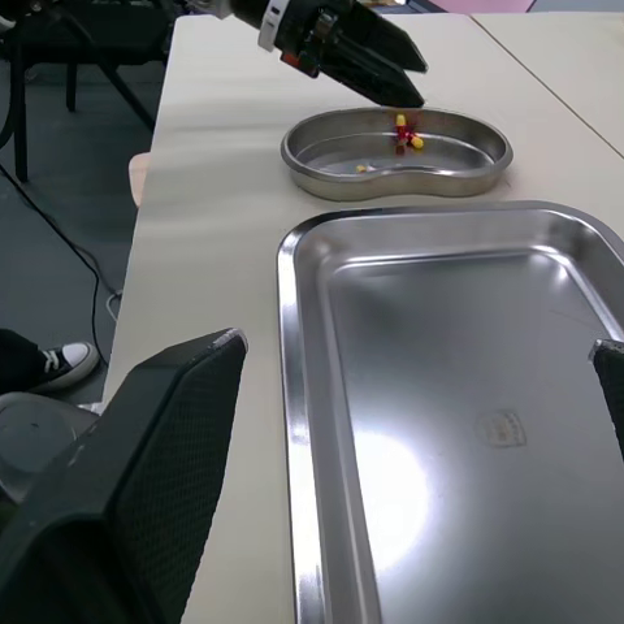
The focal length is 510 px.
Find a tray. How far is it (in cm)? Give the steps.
Position in the image: (464, 156)
Endpoints: (282, 157), (511, 148)
Size in pixels = √((511 - 282)² + (157 - 148)²) = 229 px
True size ≈ 17.3 cm
Distance = focal length × true size / size in pixels = 510 × 17.3 / 229 = 38.5 cm
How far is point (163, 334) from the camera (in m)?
0.274
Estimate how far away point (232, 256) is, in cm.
32.1
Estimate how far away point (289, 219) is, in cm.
35.1
